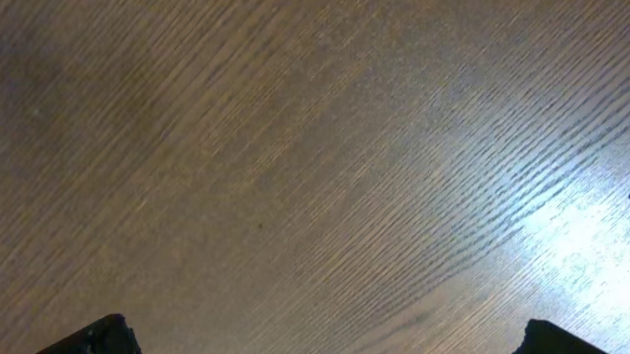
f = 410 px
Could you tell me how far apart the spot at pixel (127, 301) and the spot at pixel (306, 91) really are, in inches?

The distance is about 6.1 in.

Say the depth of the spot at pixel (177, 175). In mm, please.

Roughly 217 mm.

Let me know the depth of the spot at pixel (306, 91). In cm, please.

The depth is 21.0 cm.

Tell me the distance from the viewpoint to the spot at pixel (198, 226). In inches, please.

8.8 in or so.

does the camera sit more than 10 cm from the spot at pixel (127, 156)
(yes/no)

Yes

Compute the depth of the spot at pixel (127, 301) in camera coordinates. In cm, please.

Its depth is about 23.2 cm.

